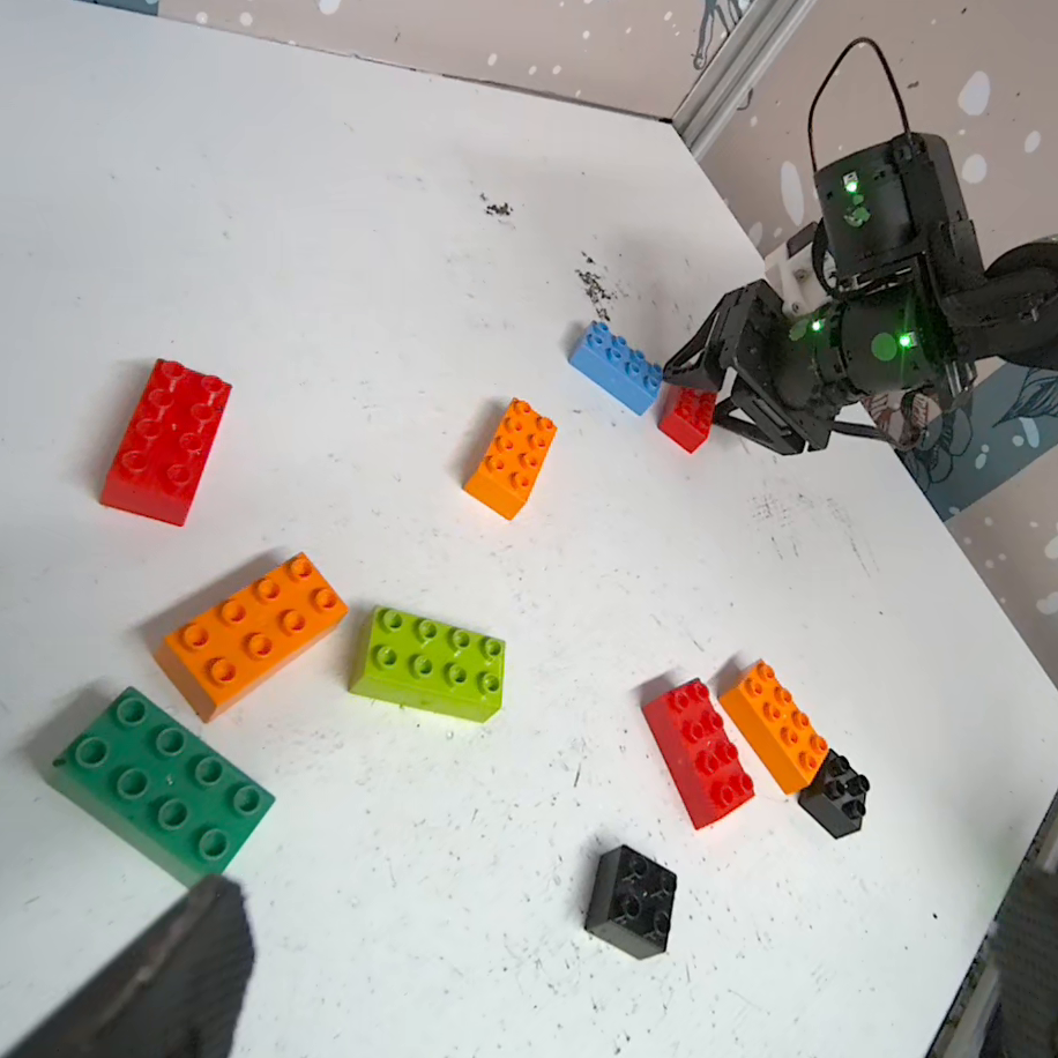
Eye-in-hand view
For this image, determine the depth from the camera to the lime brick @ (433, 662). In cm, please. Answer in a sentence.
The distance from the camera to the lime brick @ (433, 662) is 34.3 cm.
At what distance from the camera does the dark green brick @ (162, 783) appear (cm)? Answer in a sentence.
Measured from the camera, the dark green brick @ (162, 783) is 26.2 cm away.
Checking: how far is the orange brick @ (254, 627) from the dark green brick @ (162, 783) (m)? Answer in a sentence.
In the real scene, the orange brick @ (254, 627) and the dark green brick @ (162, 783) are separated by 0.061 m, point to point.
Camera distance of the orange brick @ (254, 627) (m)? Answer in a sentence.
The orange brick @ (254, 627) appears at a camera distance of 0.306 m.
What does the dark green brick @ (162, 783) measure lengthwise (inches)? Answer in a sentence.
The true length of the dark green brick @ (162, 783), not its pixel size, is 2.5 in.
